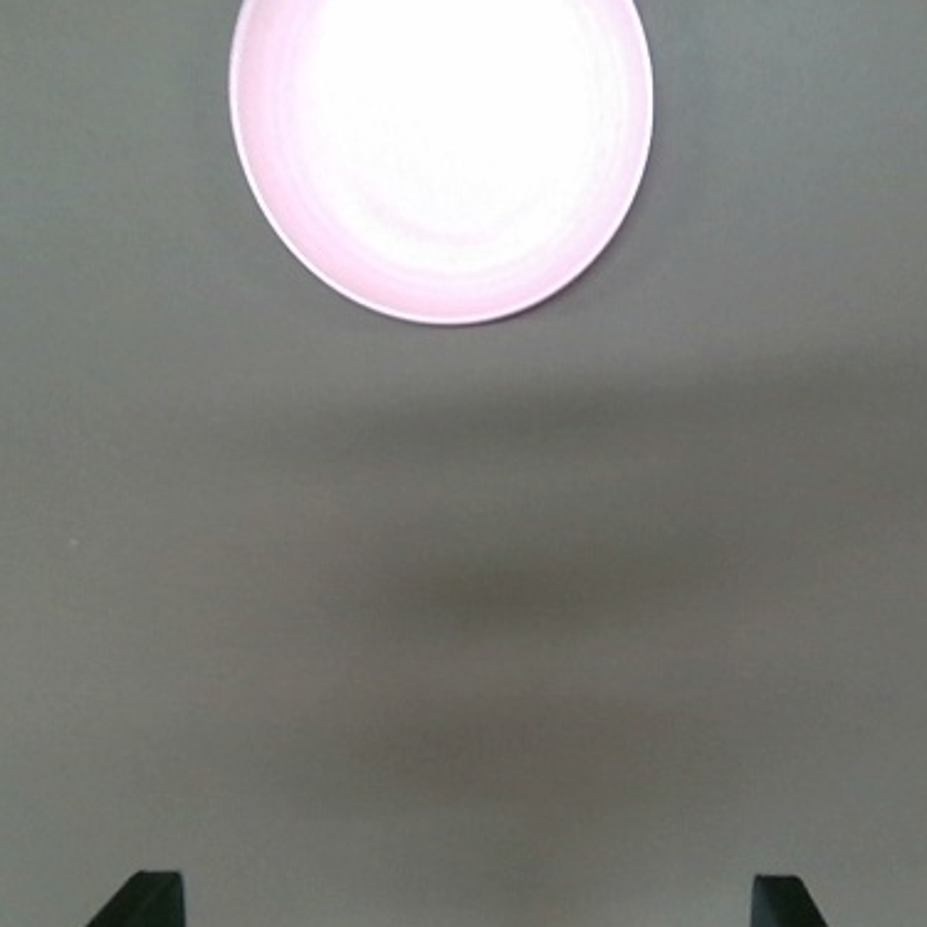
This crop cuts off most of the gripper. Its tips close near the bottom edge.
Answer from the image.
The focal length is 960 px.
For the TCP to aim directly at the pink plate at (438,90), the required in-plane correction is 1 inch left and 10 inches up.
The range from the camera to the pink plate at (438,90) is 18 inches.
